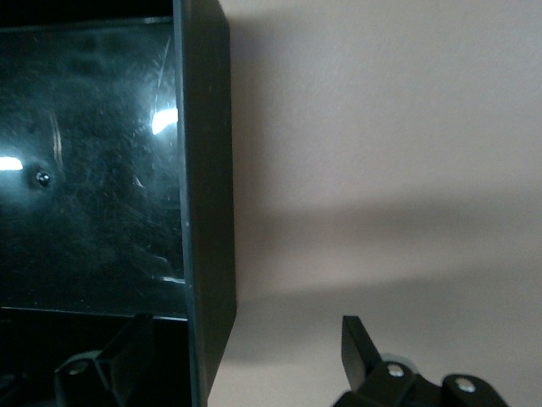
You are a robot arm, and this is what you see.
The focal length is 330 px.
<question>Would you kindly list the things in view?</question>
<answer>There is a black box-like container with a shiny scuffed interior, a pale surface, and black gripper parts with metal screws.</answer>
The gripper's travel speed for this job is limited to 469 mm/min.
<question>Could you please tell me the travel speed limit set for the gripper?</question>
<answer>469 mm/min</answer>
<question>How far does the box wall near 207,196 lie from the point of view of this shot? (Unit: centimetres) Round it. Digits only.</question>
<answer>16</answer>
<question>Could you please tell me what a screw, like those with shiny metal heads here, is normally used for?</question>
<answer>A screw is normally used to fasten parts together.</answer>
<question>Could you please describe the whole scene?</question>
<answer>A black, box-like object with a glossy, scratched interior fills the left side of the view, next to a plain pale surface with soft shadows. Black gripper parts with metal screws reach in from the bottom edge, and bright reflections show on the glossy panel.</answer>
